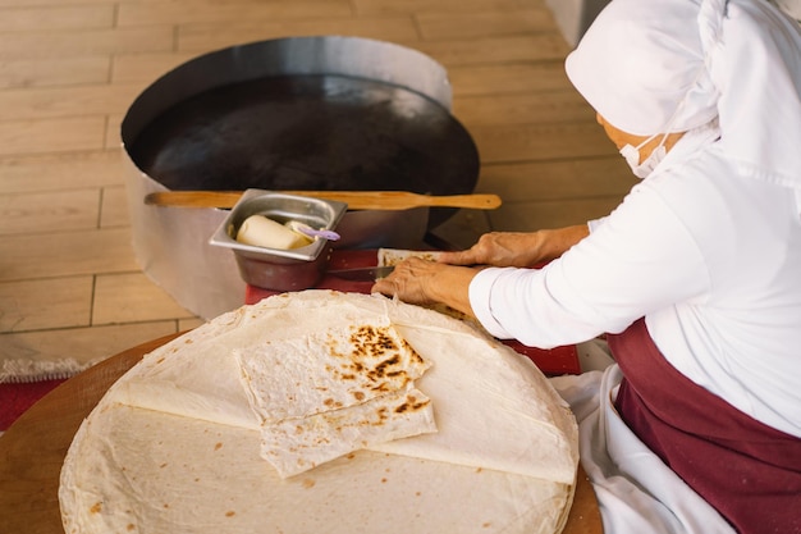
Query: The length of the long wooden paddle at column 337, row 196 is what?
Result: Probably 59.6 centimetres.
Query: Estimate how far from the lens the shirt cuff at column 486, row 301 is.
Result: The camera is 178.7 centimetres from the shirt cuff at column 486, row 301.
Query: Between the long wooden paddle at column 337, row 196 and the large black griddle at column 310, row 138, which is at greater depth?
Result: The more distant is the large black griddle.
